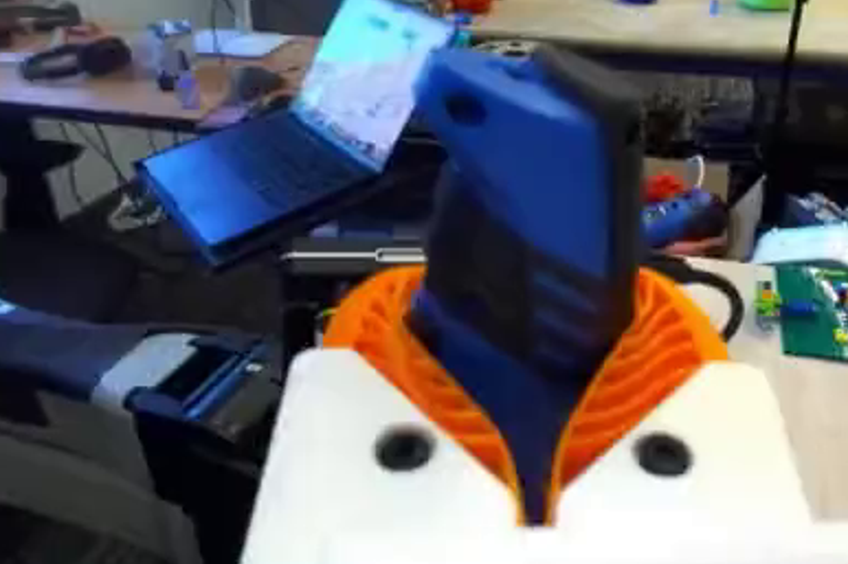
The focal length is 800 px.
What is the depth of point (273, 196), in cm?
104.0
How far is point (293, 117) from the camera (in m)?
1.25
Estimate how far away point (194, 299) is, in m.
2.46
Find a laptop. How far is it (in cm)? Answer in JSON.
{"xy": [247, 183], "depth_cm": 107.1}
